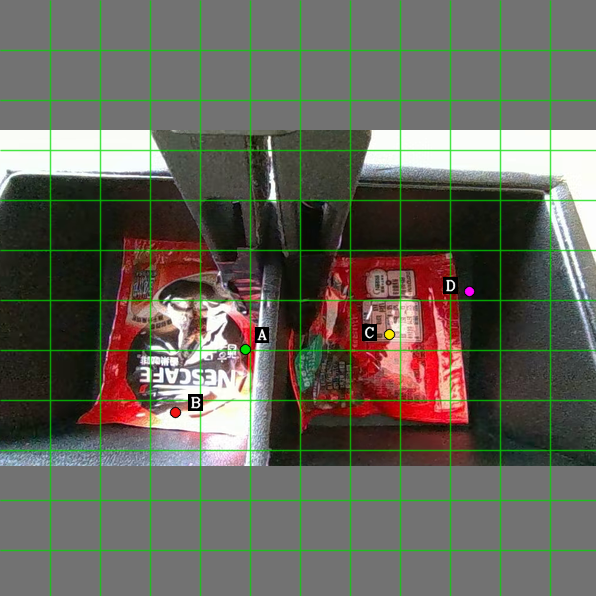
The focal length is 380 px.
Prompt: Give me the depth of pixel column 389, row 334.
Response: It's 16 cm away.

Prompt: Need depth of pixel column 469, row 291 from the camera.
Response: Looks like 17 cm.

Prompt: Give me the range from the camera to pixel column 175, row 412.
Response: Pixel column 175, row 412 sits about 16 cm away.

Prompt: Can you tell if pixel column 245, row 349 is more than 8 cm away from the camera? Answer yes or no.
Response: yes

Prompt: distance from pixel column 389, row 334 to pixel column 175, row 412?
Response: Just about 10 cm.

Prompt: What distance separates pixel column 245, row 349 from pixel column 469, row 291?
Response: About 10 cm apart.

